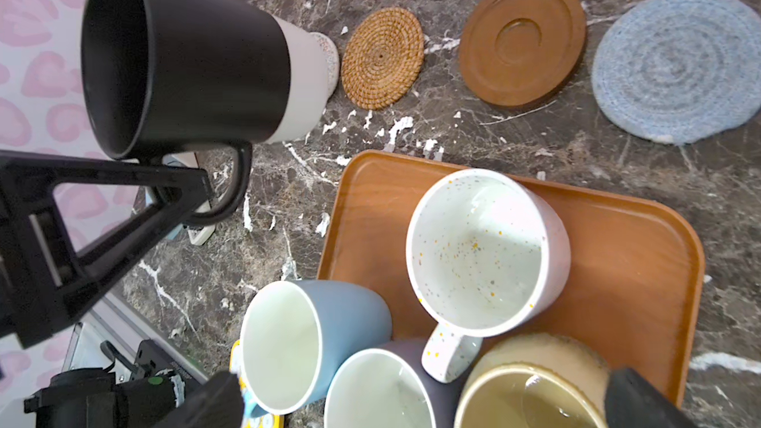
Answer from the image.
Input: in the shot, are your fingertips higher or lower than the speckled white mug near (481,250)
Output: lower
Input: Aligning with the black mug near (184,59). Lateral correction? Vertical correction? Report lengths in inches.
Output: left by 4.0 inches, then up by 2.1 inches
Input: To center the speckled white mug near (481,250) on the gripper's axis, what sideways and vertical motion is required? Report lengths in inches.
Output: right by 1.9 inches, then down by 4.1 inches
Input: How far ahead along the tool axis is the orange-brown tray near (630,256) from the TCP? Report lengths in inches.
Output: 6.0 inches
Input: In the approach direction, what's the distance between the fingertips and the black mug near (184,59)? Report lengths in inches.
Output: 4.0 inches
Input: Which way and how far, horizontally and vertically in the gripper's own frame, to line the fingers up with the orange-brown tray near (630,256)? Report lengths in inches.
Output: right by 5.7 inches, then down by 3.2 inches
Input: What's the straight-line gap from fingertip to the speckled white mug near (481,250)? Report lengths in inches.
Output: 8.8 inches
